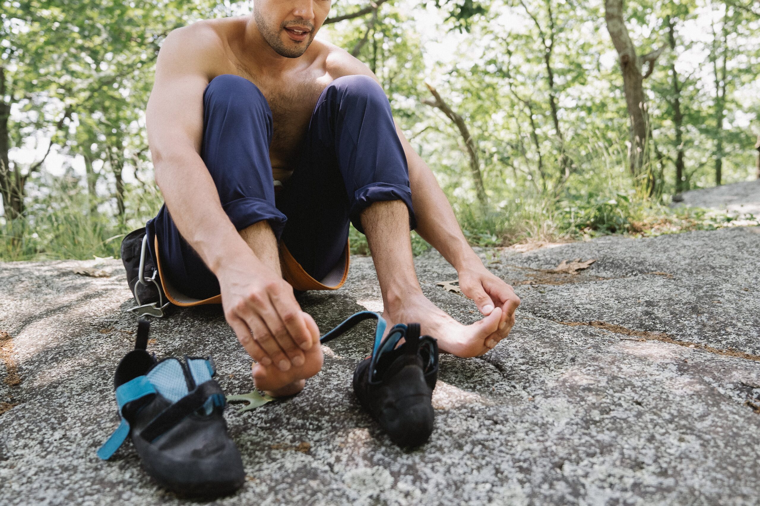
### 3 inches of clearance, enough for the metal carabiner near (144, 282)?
Yes

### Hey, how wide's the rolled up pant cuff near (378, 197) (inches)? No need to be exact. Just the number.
4

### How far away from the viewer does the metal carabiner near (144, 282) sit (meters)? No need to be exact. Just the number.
1.22

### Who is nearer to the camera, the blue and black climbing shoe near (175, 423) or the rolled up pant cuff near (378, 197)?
blue and black climbing shoe

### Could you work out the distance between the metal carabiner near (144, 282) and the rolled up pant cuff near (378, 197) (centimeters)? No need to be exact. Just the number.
54

